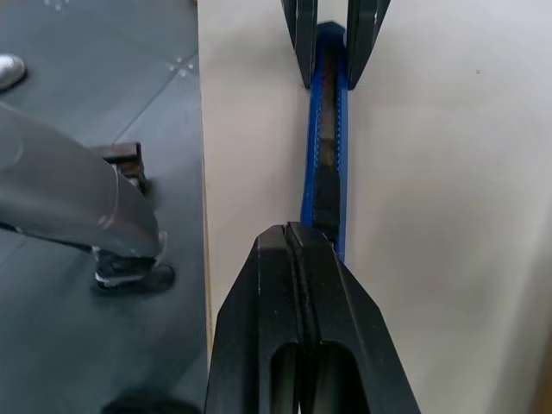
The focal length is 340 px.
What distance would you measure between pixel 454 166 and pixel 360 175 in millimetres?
41

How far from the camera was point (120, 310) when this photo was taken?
81.4cm

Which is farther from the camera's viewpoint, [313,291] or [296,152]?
[296,152]

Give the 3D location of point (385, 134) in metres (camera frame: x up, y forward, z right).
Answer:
(0.029, 0.139, 0.047)

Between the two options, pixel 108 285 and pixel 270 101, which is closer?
pixel 270 101

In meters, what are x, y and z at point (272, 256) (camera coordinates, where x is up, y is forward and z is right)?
(-0.011, 0.073, 0.001)

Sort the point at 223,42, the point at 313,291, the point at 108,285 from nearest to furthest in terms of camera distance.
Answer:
the point at 313,291 < the point at 223,42 < the point at 108,285

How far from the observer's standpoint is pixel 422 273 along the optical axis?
0.385 feet

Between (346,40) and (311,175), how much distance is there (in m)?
0.07

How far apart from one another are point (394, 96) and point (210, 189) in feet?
0.29

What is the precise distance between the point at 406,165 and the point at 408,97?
35 mm

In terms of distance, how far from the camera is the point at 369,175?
13.1 centimetres

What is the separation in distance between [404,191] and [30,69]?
1.24 meters

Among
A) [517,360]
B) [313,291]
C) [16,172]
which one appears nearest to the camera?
[313,291]

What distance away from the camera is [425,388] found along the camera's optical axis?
0.339 ft

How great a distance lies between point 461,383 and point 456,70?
0.435 ft

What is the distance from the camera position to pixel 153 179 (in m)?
0.92

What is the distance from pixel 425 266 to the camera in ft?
0.39

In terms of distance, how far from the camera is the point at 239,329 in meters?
0.06

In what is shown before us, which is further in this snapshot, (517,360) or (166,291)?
(166,291)

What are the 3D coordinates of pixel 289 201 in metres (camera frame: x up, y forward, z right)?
(0.002, 0.125, 0.007)

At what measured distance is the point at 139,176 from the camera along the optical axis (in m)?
0.81

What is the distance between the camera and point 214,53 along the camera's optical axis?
0.15 m
